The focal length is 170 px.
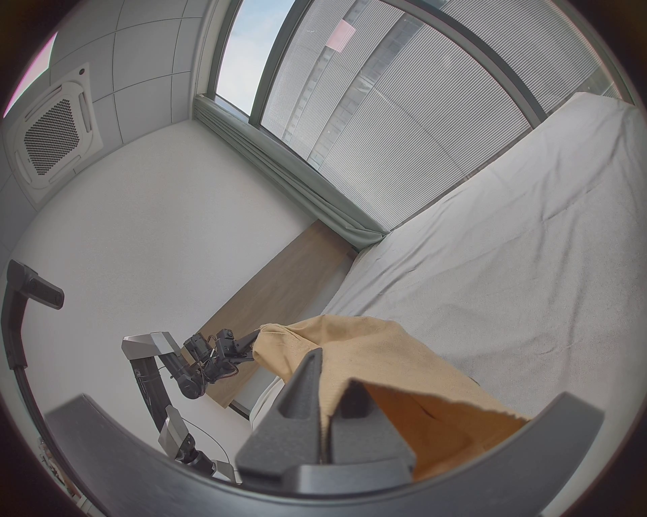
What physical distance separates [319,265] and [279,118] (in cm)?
134.0

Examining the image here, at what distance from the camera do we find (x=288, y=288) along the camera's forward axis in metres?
1.146

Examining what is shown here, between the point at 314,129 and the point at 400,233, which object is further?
the point at 314,129

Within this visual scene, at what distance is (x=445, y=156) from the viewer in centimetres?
85.9

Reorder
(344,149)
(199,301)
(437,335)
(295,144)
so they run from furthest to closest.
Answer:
1. (295,144)
2. (344,149)
3. (199,301)
4. (437,335)

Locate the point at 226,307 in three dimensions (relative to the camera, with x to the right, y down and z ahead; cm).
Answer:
(-56.7, 28.4, 93.3)

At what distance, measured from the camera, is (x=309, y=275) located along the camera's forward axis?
4.116 ft

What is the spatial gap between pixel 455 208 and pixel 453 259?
0.377 m

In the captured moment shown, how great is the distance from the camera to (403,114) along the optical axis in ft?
2.764

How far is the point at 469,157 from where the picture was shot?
2.524 feet

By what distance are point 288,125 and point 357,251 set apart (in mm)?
1289

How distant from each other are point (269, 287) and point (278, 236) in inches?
17.02

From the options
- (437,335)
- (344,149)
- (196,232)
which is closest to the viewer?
(437,335)

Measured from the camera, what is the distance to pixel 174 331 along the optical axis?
753 mm

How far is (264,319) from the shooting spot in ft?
3.258

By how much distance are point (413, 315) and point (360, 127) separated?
1.232 metres

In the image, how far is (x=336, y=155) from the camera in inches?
49.53

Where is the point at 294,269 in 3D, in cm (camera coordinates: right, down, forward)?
(-20.0, 7.5, 122.5)

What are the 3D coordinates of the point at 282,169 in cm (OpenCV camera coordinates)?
(-33.7, -74.6, 134.4)

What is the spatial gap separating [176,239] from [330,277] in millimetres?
1148

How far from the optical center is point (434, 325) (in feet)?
1.185

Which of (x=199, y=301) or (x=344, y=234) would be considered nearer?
(x=199, y=301)

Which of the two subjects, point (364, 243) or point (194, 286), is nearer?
point (194, 286)
